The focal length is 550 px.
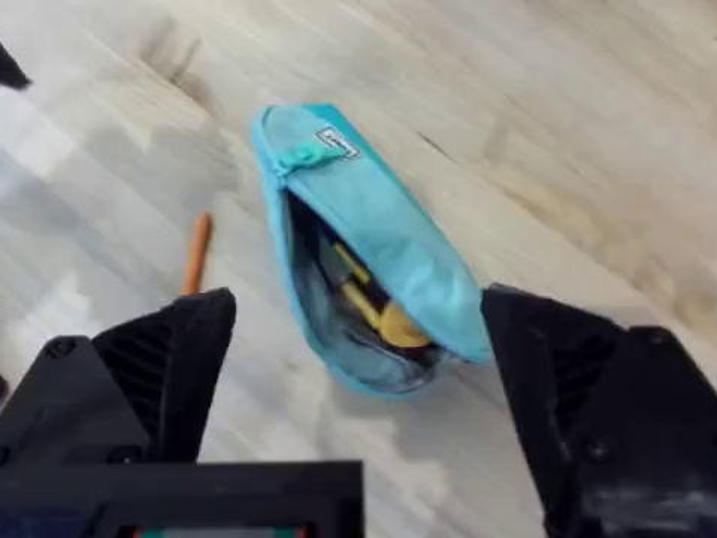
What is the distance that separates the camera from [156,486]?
0.323 feet

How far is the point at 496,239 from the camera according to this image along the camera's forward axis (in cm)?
42.4

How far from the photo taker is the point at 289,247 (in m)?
0.349

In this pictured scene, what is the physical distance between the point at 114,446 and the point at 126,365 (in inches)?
1.42

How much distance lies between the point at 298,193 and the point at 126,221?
0.640 ft

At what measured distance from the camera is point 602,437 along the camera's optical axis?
113 mm

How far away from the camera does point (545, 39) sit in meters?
0.429

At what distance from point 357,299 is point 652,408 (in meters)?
0.296

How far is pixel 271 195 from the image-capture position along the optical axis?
356 mm

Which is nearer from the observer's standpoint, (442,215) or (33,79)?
(442,215)

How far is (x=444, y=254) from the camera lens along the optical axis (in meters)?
0.370

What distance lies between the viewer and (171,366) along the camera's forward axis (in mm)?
146

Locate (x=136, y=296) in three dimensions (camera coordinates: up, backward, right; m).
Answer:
(-0.023, -0.456, -0.185)

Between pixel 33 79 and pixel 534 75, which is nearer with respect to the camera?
pixel 534 75

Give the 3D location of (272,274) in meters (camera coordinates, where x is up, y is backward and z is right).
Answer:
(-0.004, -0.444, -0.070)

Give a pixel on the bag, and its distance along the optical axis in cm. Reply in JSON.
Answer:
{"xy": [384, 224], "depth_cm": 35.5}

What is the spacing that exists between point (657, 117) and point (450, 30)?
173 mm

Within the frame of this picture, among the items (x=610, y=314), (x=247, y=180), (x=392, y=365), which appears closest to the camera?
(x=392, y=365)
